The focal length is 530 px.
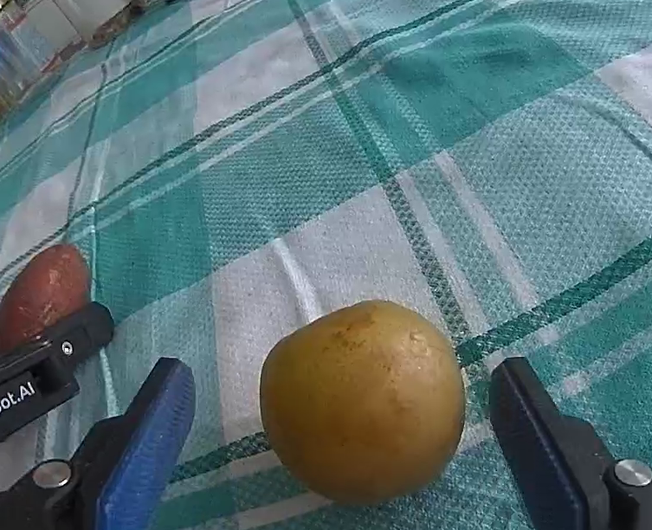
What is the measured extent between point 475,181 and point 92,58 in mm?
470

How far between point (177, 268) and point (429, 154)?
11.5 cm

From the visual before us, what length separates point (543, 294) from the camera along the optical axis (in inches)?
5.63

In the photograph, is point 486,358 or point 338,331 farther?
point 486,358

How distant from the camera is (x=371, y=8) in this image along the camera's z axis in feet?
0.915

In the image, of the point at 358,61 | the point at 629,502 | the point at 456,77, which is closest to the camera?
the point at 629,502

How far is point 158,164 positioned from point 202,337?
0.421 ft

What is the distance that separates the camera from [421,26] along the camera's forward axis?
249 millimetres

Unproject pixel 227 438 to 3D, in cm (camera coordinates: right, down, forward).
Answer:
(-3.1, 5.5, 16.2)

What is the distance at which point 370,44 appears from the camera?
0.255 meters

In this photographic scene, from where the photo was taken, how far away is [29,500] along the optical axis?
68mm

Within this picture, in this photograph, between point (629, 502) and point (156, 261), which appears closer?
point (629, 502)

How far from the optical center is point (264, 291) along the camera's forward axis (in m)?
0.192

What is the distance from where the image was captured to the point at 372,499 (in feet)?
0.368

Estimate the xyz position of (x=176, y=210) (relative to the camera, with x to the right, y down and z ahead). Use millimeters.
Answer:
(-72, -25, 250)

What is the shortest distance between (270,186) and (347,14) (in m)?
0.132

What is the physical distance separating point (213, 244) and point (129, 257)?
5.3 centimetres

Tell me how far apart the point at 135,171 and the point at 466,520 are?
25.2 cm

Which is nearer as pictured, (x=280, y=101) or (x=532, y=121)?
(x=532, y=121)

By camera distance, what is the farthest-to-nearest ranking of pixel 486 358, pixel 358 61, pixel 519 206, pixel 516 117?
pixel 358 61, pixel 516 117, pixel 519 206, pixel 486 358

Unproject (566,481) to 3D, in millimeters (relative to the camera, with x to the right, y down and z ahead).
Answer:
(38, 35, 74)

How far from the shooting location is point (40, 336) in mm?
179

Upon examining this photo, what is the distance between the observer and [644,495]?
6.6cm
